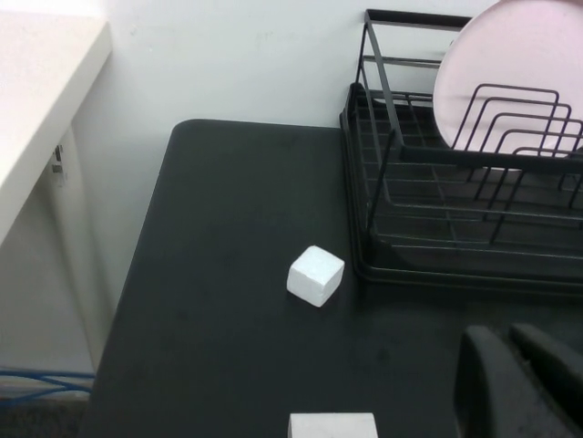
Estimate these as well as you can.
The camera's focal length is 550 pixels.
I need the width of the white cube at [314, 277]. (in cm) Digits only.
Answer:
4.7
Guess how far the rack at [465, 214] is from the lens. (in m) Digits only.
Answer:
0.585
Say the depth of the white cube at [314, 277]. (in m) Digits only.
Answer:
0.478
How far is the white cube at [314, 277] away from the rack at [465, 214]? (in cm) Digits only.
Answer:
20.4
